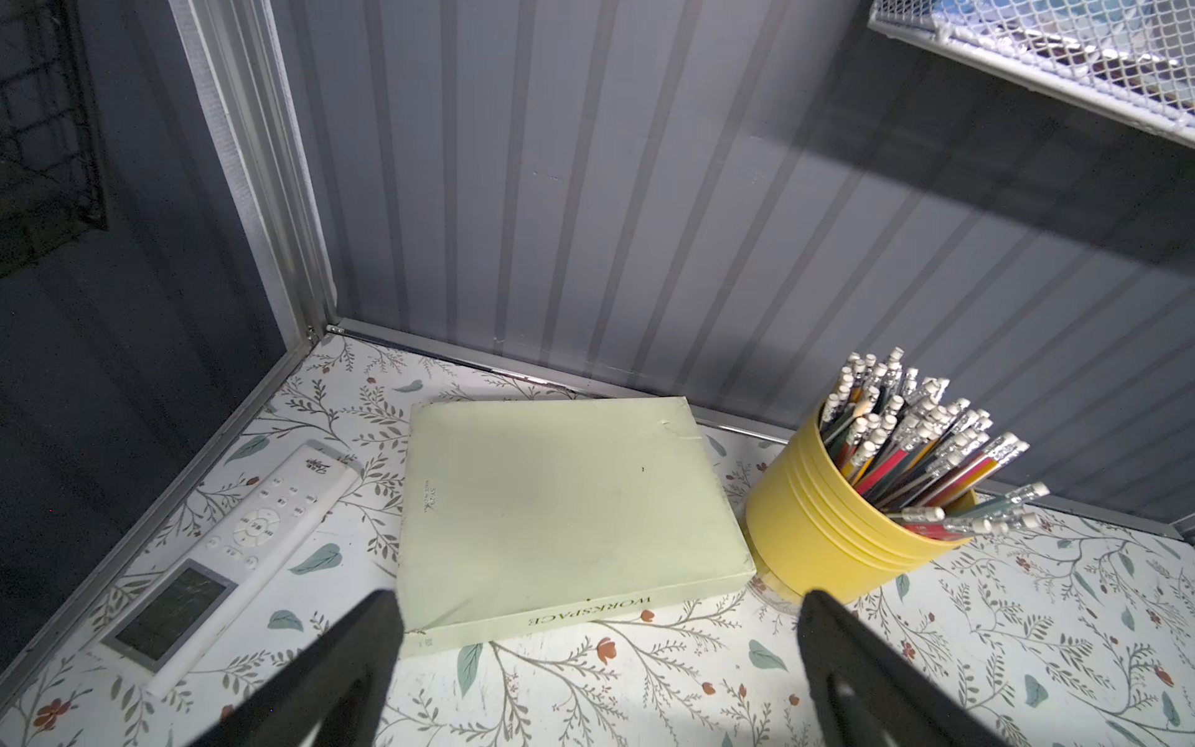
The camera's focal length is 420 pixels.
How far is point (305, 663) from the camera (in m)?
0.07
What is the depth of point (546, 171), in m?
0.37
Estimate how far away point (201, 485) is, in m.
0.32
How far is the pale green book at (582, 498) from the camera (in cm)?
35.0
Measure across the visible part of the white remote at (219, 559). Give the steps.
Actual span ≈ 5.3 cm
Edges: (199, 540), (255, 594)
Apparent span = √((255 − 199)² + (594 − 540)²) = 78 px
